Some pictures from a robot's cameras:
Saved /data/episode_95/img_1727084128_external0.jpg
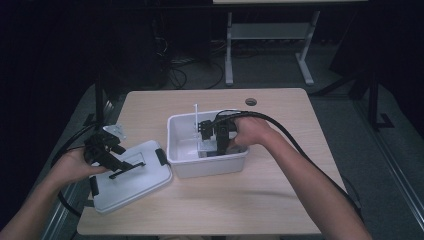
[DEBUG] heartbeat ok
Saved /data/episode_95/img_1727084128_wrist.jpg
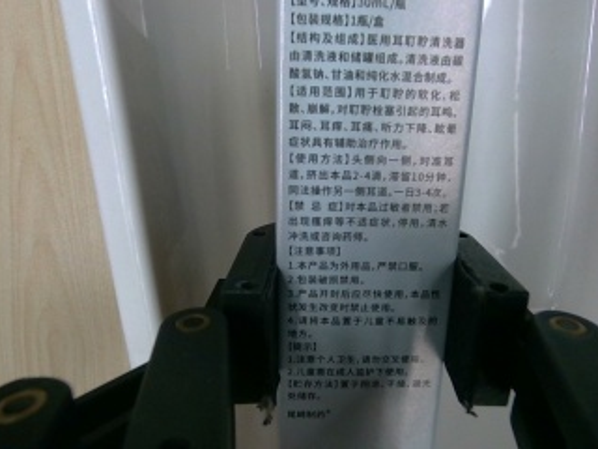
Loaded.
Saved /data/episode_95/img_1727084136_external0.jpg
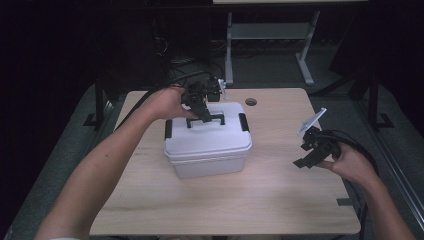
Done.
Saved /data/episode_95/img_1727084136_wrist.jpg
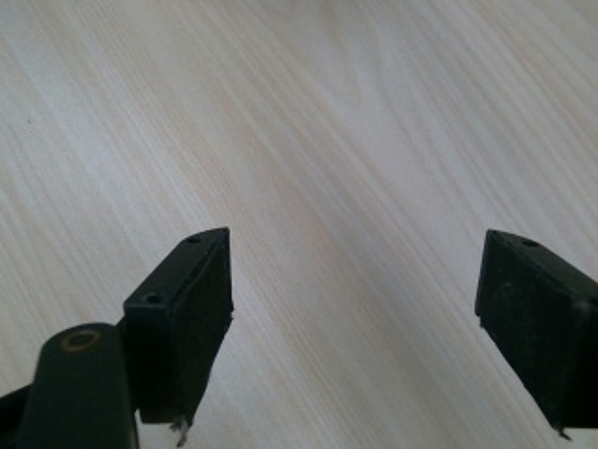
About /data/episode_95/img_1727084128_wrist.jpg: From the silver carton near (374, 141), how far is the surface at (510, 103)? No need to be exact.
about 6 inches

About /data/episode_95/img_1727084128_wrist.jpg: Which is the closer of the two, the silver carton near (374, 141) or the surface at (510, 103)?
the silver carton near (374, 141)

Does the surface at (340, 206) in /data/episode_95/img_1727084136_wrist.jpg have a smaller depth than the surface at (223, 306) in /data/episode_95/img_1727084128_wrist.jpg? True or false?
false

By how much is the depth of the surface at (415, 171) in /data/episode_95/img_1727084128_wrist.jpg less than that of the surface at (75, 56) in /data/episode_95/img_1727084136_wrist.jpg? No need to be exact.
5 inches

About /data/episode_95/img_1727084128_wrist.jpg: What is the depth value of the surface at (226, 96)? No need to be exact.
about 8 inches

